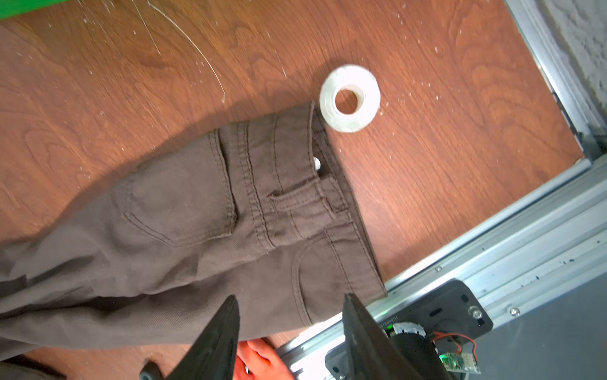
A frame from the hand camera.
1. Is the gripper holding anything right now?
No, nothing is between its fingers
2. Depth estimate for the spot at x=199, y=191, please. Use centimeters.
About 22.6 centimetres
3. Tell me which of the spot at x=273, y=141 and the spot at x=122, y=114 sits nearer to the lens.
The spot at x=273, y=141
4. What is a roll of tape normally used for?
Sticking or sealing things together
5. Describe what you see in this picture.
A pair of brownish-grey trousers and a white roll of tape lie on a wooden surface with a metal frame along its edge, with black gripper fingers at the bottom of the view.
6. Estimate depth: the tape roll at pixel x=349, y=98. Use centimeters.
About 21.5 centimetres
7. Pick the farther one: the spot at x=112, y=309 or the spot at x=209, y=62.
The spot at x=112, y=309
